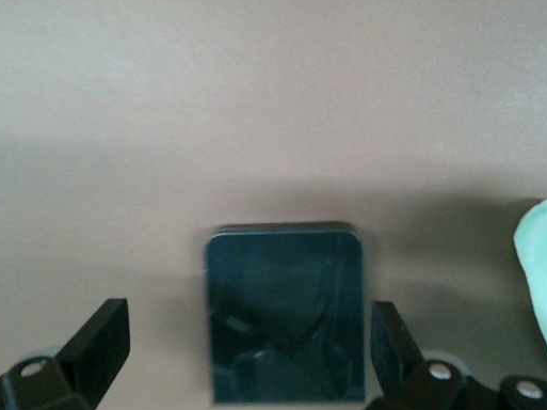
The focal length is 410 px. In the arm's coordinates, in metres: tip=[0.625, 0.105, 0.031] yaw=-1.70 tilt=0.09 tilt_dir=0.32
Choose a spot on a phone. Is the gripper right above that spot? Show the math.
Phone: pixel (283, 314)
Spot straight below the gripper: (259, 289)
Offset right in the picture ≈ 0.011 m
Offset up in the picture ≈ -0.012 m
Picture right, in the arm's axes = (cos(yaw), sin(yaw)) = (cos(-1.70), sin(-1.70)) = (-0.129, -0.992)
Picture up, in the arm's axes = (-sin(yaw), cos(yaw)) = (0.992, -0.129)
Move = offset right * picture right + offset up * picture up = 0.011 * (-0.129, -0.992) + (-0.012) * (0.992, -0.129) = (-0.013, -0.009) m
Target = tip + move = (0.625, 0.105) + (-0.013, -0.009) = (0.612, 0.096) m
Length of the move = sqrt((-0.013)^2 + (-0.009)^2) = 0.016 m
Lined up (within 0.02 m)? 0.016 < 0.02, so yes
